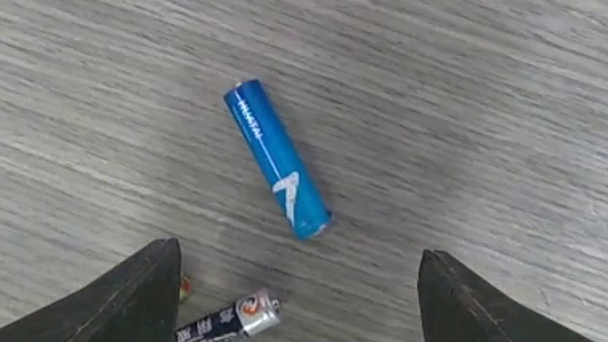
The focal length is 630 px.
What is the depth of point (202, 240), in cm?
17.0
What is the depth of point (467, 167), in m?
0.166
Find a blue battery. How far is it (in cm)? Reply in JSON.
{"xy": [294, 188], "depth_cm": 15.8}
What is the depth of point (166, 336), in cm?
13.6
